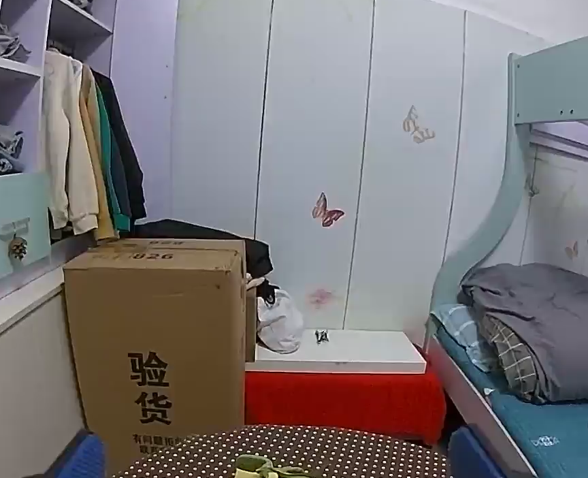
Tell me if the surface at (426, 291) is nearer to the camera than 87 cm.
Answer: No.
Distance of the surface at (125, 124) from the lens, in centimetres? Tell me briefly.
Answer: Along the camera's viewing axis, the surface at (125, 124) is 146.3 cm out.
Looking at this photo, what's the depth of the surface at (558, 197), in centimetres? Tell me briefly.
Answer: The estimated depth of the surface at (558, 197) from the camera is 166.5 cm.
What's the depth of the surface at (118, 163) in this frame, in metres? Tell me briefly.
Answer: The surface at (118, 163) appears at a camera distance of 1.195 m.
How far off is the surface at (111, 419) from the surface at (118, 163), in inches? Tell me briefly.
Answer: A string stretched from the surface at (118, 163) to the surface at (111, 419) would measure 29.9 in.
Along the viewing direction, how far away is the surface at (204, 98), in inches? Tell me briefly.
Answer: The surface at (204, 98) is at a depth of 61.2 in.
